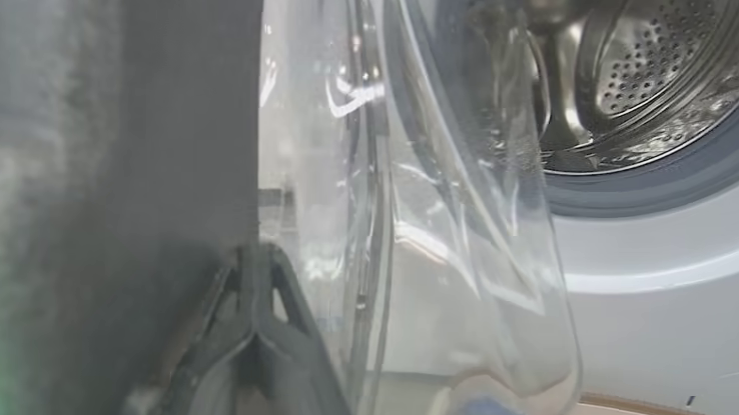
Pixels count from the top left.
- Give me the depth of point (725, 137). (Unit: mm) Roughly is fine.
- 520 mm
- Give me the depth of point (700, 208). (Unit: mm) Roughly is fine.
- 534 mm
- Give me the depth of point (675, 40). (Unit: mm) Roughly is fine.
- 502 mm
